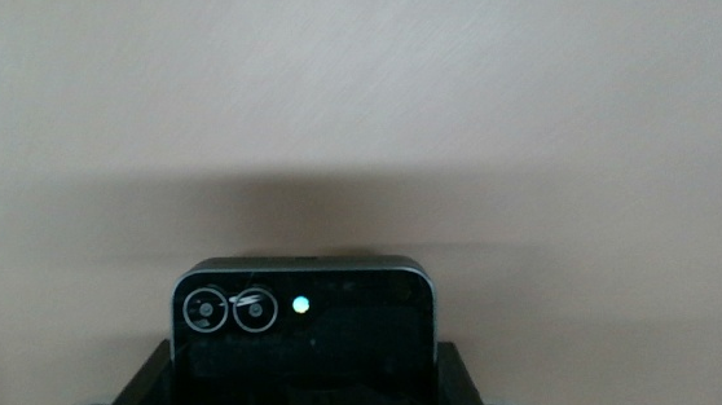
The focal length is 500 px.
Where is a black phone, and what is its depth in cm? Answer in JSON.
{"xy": [304, 355], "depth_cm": 13.5}
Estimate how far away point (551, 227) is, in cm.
18.3
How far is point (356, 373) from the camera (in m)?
0.135
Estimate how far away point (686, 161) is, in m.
0.181
